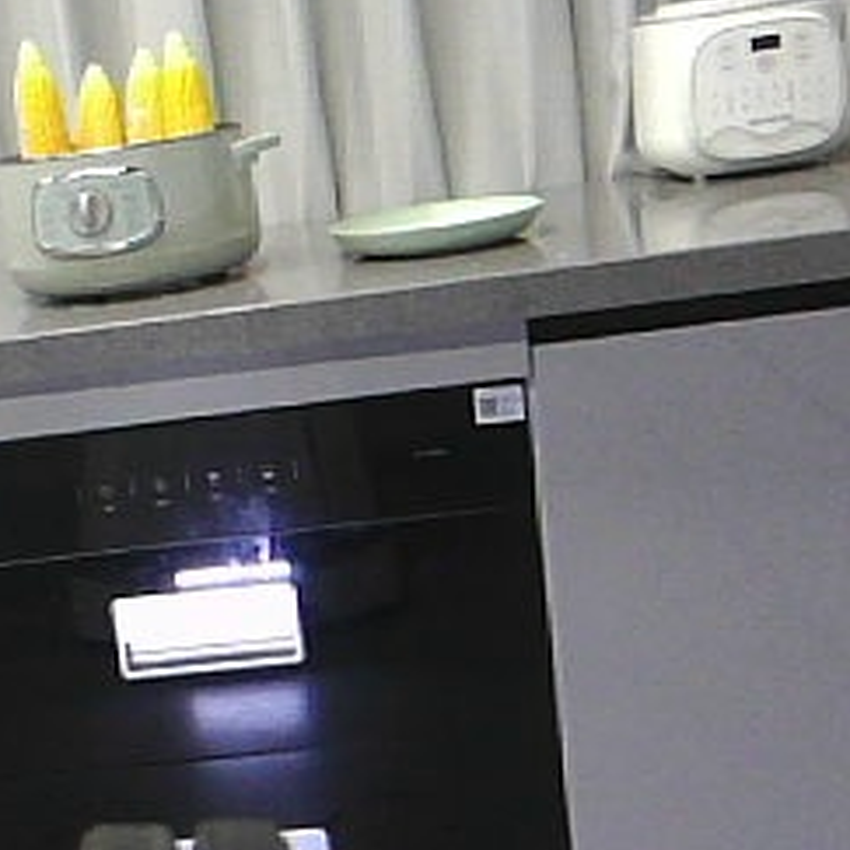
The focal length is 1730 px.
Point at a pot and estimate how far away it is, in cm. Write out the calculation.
Location: (152, 215)
Edge pixels: (9, 234), (254, 198)
Size in the image = sqrt((254 - 9)^2 + (234 - 198)^2) = 248 px
Actual size: about 22.9 cm
Depth = focal length * actual size / size in the image = 1730 * 22.9 / 248 = 159.7 cm
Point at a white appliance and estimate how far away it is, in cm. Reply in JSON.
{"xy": [739, 22], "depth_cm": 173.7}
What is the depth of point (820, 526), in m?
1.450
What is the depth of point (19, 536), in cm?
152.2
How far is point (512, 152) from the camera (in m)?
2.001
